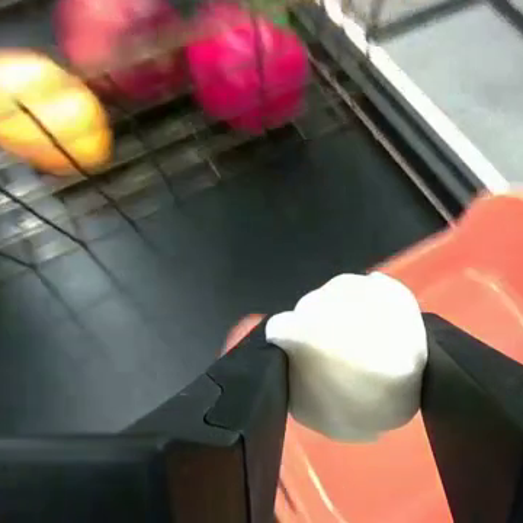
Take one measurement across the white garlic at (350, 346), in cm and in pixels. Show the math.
Real span ≈ 3.3 cm
Edges: (328, 281), (380, 434)
Span in pixels = √((380 - 328)² + (434 - 281)²) = 162 px
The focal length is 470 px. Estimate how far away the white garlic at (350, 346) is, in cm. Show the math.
Depth = focal length × real span / span in pixels = 470 × 3.3 / 162 = 9.6 cm
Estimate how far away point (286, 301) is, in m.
0.239
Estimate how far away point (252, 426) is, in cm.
6.5
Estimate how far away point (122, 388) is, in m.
0.221
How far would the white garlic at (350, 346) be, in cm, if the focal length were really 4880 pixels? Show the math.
Depth = focal length × real span / span in pixels = 4880 × 3.3 / 162 = 99.4 cm
